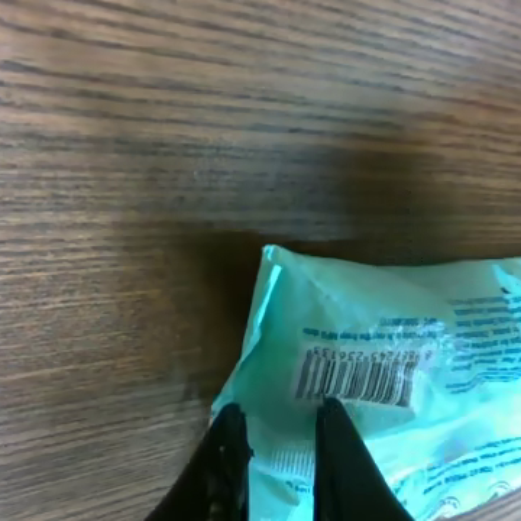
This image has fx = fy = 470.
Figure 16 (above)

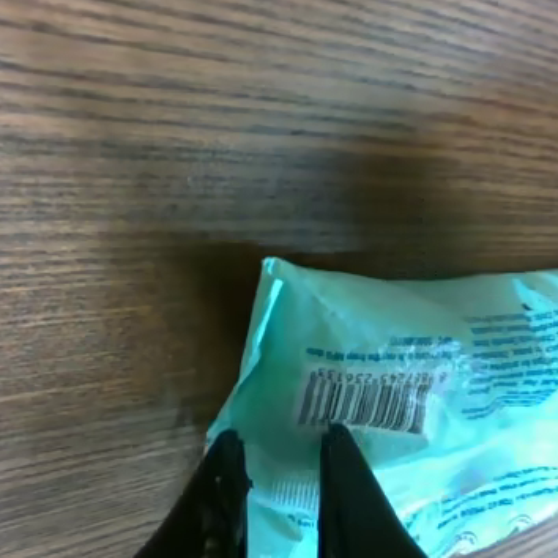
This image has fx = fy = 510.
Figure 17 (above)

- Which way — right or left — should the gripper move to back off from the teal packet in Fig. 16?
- left
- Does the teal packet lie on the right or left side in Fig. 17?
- right
